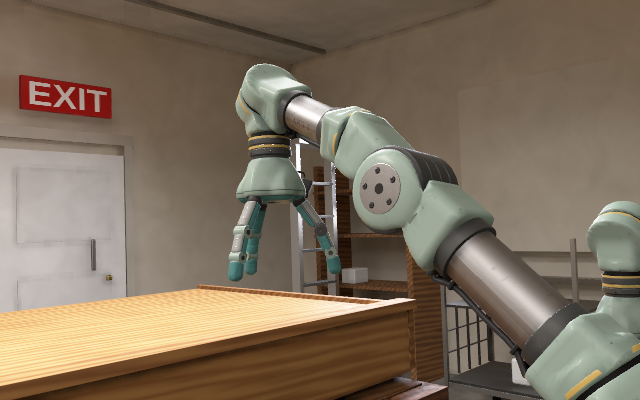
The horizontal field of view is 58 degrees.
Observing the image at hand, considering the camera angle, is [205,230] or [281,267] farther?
[281,267]

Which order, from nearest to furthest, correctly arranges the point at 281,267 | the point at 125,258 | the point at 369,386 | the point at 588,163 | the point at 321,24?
the point at 369,386
the point at 588,163
the point at 125,258
the point at 321,24
the point at 281,267

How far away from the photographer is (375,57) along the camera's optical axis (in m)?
6.262

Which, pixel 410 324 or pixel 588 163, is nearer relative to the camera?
pixel 410 324

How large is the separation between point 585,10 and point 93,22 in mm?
4352

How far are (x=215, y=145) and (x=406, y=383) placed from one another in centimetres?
432.3

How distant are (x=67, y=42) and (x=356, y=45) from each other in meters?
2.984

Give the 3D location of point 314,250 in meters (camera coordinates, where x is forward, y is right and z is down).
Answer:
(5.126, -0.049, 0.450)

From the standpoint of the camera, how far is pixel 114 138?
5392 mm

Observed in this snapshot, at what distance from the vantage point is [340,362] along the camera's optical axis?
90.03 inches

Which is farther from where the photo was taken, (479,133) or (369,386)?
(479,133)

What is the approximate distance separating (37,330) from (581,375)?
2391 millimetres

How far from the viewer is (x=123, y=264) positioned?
5369mm

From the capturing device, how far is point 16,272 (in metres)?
4.699

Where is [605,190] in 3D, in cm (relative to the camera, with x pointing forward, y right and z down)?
(449.2, 222.9, -7.4)

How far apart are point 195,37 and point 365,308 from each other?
14.802ft

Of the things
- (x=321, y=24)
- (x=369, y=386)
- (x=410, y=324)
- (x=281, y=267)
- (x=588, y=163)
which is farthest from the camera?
(x=281, y=267)

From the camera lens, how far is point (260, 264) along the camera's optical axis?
21.899 feet

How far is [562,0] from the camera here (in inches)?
191.68

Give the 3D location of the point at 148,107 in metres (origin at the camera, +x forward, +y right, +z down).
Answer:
(5.742, -1.712, -0.923)

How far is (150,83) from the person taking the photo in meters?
5.773

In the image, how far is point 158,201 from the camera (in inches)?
227.04

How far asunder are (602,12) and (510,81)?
0.870 meters
